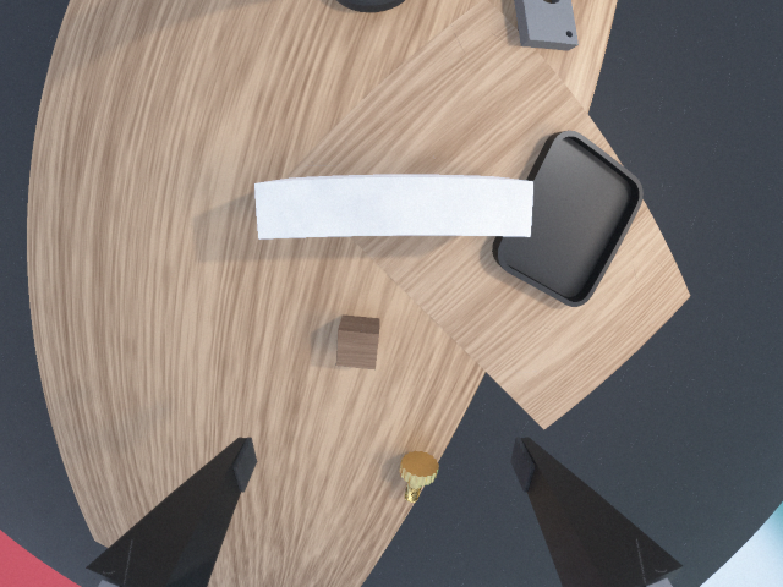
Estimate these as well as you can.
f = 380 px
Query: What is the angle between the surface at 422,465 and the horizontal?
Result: ~90°
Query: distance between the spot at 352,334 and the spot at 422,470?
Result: ~20.4 centimetres
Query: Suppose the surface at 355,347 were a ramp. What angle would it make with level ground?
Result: ~0°
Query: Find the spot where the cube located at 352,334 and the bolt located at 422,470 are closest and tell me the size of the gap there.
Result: ~14.9 centimetres
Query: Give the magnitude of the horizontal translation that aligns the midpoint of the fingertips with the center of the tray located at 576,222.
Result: ~19.5 centimetres
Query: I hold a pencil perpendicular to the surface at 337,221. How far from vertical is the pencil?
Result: ~0°
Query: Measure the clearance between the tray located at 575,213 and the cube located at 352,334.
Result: ~13.4 centimetres
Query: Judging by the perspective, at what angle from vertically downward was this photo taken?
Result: ~19°
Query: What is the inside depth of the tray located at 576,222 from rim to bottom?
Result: ~1.5 centimetres
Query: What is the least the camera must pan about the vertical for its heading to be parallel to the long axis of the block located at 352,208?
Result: ~89°
